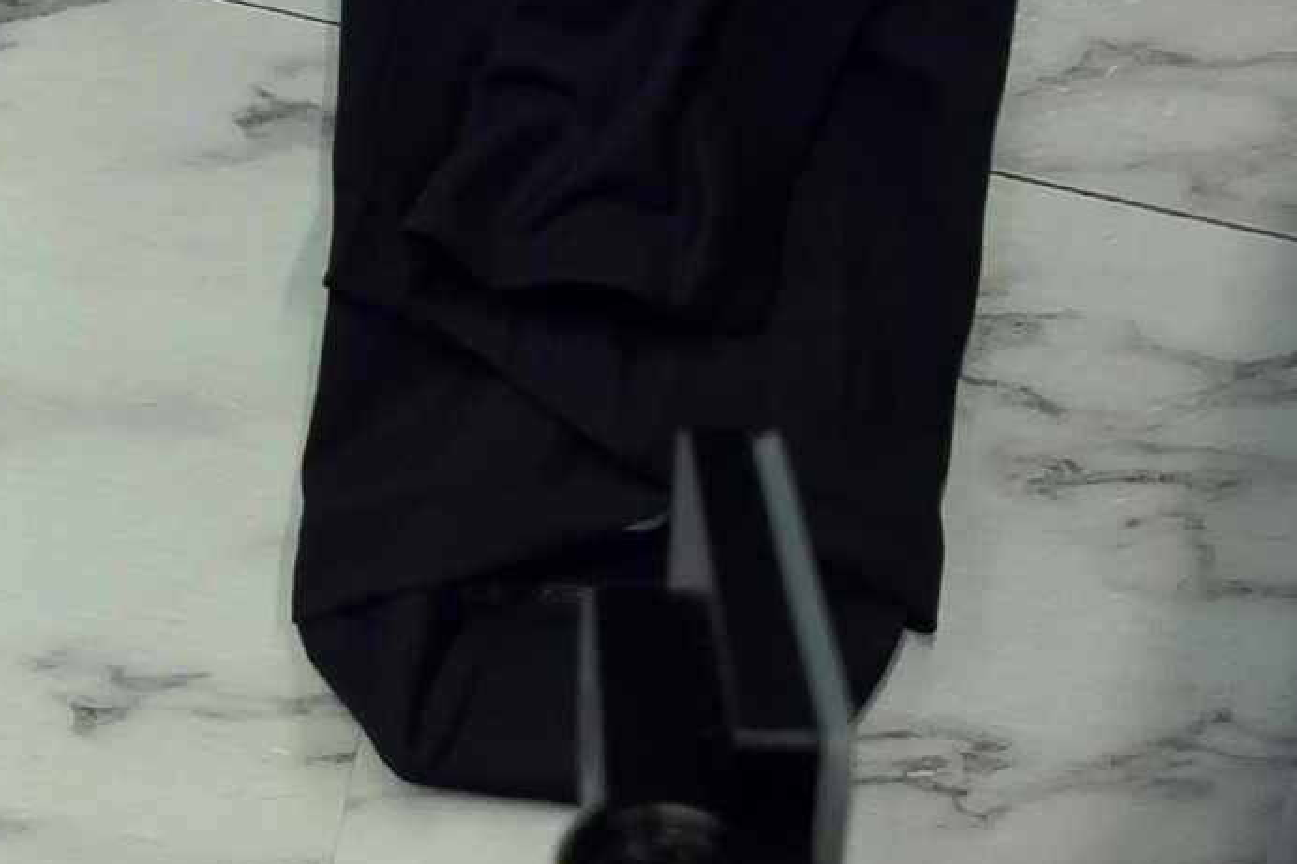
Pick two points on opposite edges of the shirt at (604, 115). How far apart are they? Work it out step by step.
True size ≈ 19.0 cm
Edges: (337, 104), (994, 133)
Size in pixels = √((994 − 337)² + (133 − 104)²) = 658 px
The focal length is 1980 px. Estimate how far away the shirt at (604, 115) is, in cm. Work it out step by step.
Depth = focal length × true size ÷ size in pixels = 1980 × 19.0 ÷ 658 = 57.2 cm
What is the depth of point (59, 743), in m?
0.567
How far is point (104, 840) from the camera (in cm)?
57.6
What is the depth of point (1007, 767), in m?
0.627
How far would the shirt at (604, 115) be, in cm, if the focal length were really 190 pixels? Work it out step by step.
Depth = focal length × true size ÷ size in pixels = 190 × 19.0 ÷ 658 = 5.5 cm
